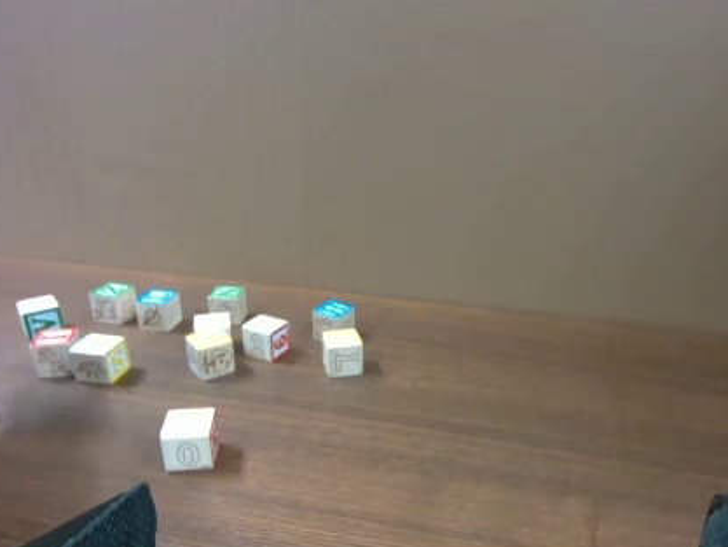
In a left-right flipped copy of this picture, which side would the pale cube @ 187,436 be on relative to the blue-trimmed cube @ 336,313, right or left?
right
To drag a selection box from the center of the blue-trimmed cube @ 336,313 to the center of the pale cube @ 187,436 in top-origin pixel coordinates, would the y displacement be positive or negative?
positive
Suppose a laser rangefinder on the camera measures both. Which reflection returns later, the blue-trimmed cube @ 336,313 or the pale cube @ 187,436?
the blue-trimmed cube
Does `assert z(the pale cube @ 187,436) >= z(the blue-trimmed cube @ 336,313)` pass, with z the distance along the camera's optical axis?
no
Suppose a robot must pull the pale cube @ 187,436, not push it, so it ends up further off-centre in the image. Which side of the pale cube @ 187,436 should the gripper hold, left or right?
left
